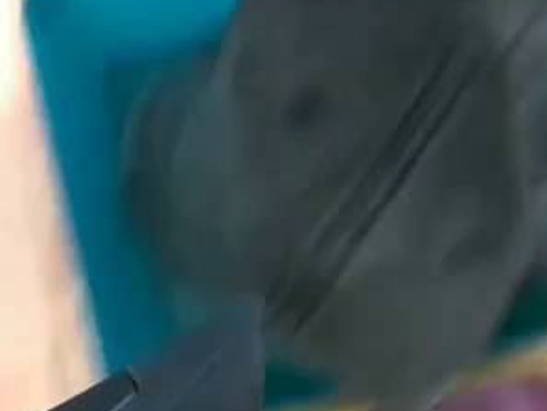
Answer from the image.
1. Estimate the distance between the camera and the dark grey hat at (387, 113). Answer in inches.
7 in
2. Estimate the distance between the camera and the spot at (207, 11). Answer in inches.
11 in
3. Estimate the distance between the camera and the spot at (24, 174). Answer in inches.
12 in
4. Estimate the distance between the camera and the spot at (21, 45). Answer in inches.
12 in
5. Estimate the distance between the camera and the spot at (466, 319). Answer in inches.
7 in
6. Estimate the distance between the camera and the spot at (78, 268). Answer in inches.
9 in
